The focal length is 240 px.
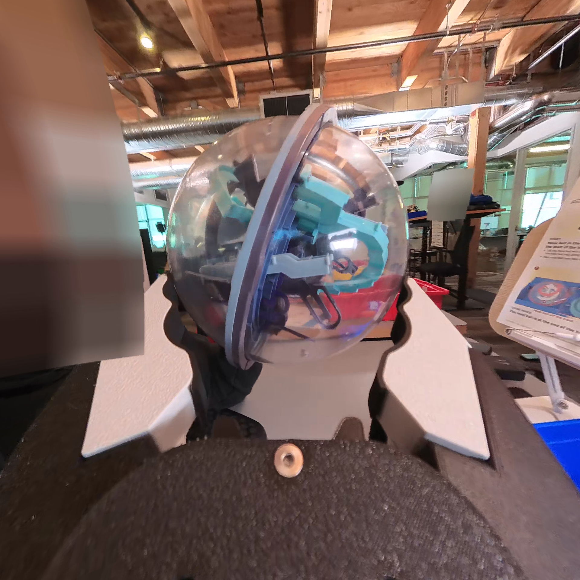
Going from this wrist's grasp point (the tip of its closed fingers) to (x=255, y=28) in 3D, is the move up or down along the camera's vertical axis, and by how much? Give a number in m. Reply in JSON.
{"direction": "up", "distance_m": 2.982}

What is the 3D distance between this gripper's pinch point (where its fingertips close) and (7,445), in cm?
33.8

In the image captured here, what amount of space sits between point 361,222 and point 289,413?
0.49 metres

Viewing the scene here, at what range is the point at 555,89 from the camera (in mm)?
2951

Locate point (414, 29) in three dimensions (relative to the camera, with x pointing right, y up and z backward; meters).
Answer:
(1.512, 3.174, -2.967)

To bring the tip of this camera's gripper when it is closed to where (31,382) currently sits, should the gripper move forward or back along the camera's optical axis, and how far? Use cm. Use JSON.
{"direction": "forward", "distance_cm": 12.7}

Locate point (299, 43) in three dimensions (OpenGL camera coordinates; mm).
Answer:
(115, 3081, -3039)

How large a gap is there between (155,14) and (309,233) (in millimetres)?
3997

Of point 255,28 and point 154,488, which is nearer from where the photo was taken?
point 154,488

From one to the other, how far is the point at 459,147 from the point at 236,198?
6308mm

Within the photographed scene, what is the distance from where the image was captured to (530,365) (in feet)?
6.03

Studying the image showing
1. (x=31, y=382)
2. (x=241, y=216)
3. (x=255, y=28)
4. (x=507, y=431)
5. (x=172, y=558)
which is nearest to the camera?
(x=172, y=558)

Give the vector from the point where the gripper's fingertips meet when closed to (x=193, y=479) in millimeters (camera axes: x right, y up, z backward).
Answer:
(-19, -51, 106)

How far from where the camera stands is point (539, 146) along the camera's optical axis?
4.40 meters

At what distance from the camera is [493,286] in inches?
168.99

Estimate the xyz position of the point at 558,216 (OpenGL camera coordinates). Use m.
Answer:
(0.477, 0.131, -0.432)

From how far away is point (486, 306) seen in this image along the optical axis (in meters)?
3.37

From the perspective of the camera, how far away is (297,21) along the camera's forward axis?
2.74 metres

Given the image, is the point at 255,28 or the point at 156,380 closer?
the point at 156,380

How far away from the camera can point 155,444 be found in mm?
59

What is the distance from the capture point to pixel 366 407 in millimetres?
507

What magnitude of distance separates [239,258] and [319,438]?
0.45 metres

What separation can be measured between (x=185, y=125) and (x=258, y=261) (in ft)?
13.98

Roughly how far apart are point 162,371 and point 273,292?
4.9 centimetres

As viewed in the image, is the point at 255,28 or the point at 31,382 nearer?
the point at 31,382

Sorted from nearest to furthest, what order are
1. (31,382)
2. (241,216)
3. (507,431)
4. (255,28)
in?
(507,431)
(241,216)
(31,382)
(255,28)

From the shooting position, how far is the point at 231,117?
131.24 inches
